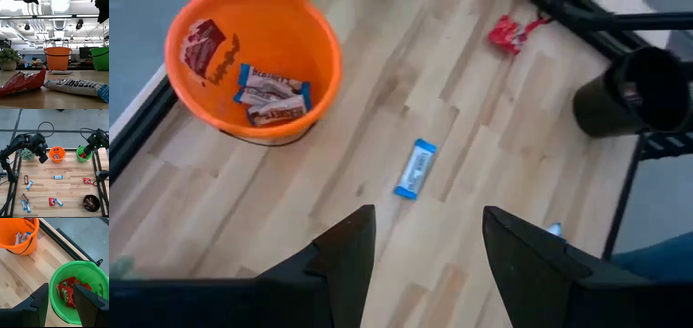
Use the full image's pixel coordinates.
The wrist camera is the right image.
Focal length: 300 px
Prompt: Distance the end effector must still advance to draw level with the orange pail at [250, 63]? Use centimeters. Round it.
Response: Estimated 32cm.

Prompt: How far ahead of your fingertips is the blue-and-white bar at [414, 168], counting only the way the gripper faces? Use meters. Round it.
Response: 0.33m forward.

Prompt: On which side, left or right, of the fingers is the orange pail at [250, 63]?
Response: That's left.

